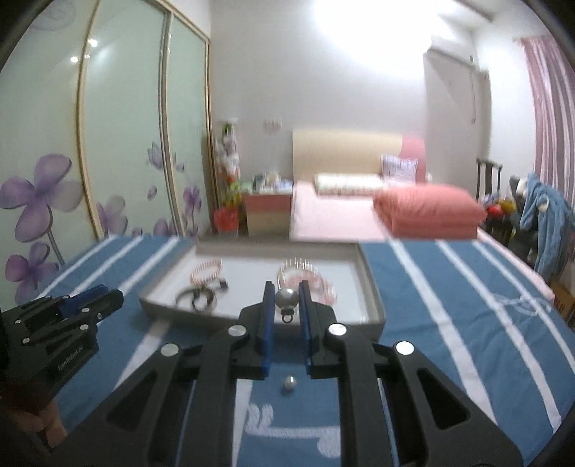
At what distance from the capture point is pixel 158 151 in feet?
4.277

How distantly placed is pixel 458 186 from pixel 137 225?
3.290 metres

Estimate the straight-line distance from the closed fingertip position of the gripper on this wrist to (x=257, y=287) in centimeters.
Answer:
21.5

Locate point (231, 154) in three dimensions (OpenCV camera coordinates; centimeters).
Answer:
(-54.3, -78.6, 202.5)

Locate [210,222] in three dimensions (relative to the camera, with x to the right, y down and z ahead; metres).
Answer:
(-0.813, -0.131, 2.276)

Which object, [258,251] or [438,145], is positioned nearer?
[258,251]

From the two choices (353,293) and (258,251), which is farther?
(258,251)

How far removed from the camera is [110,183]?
0.880m

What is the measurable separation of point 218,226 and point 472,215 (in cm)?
209.2

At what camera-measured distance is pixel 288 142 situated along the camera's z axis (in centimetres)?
213.2

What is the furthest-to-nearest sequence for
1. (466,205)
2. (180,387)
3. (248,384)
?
1. (466,205)
2. (248,384)
3. (180,387)

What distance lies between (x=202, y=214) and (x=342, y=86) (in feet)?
6.372

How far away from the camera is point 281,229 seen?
2.140 m

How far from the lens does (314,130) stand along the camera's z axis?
2.055 meters

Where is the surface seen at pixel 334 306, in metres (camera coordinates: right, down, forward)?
(0.066, 0.100, 0.287)

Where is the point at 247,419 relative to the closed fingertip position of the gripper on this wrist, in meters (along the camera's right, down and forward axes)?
(-0.037, 0.133, 0.018)

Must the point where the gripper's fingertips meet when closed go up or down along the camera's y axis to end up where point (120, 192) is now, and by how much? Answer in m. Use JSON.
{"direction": "up", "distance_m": 0.271}

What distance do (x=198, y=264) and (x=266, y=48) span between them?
240.4 cm

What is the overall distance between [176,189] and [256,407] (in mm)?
1717

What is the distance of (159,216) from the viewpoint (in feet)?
4.540

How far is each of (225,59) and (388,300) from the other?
260.1 centimetres

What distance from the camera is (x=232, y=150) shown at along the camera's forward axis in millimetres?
2019

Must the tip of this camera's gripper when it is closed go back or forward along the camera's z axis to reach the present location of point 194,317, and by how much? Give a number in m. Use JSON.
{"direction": "forward", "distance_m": 0.110}

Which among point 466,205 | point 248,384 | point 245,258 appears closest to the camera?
point 248,384

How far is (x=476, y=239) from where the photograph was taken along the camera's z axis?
3.407 feet

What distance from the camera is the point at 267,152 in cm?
218.2

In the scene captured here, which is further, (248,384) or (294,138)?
(294,138)
